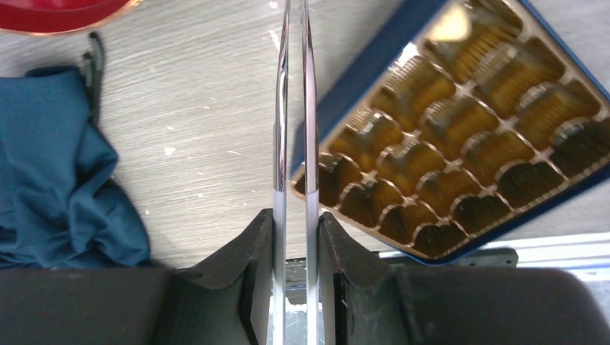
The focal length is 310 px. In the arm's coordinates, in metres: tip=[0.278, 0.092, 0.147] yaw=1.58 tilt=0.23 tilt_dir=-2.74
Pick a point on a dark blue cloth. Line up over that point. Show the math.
Dark blue cloth: at (70, 223)
Spot straight below the gripper: (311, 96)
Error right in the picture ≈ -0.258 m
Error up in the picture ≈ -0.143 m
Picture right, in the arm's axes = (cos(yaw), sin(yaw)) = (cos(1.58), sin(1.58)) = (-0.009, 1.000)
Picture up, in the arm's axes = (-sin(yaw), cos(yaw)) = (-1.000, -0.009)
Move = error right · picture right + error up · picture up = -0.258 · (-0.009, 1.000) + (-0.143) · (-1.000, -0.009) = (0.145, -0.257) m
New position = tip + move = (0.278, 0.092) + (0.145, -0.257) = (0.423, -0.165) m
Distance to move = √(0.145² + (-0.257)²) = 0.295 m
Already lined up (within 0.02 m)? 0.295 ≥ 0.02, so no
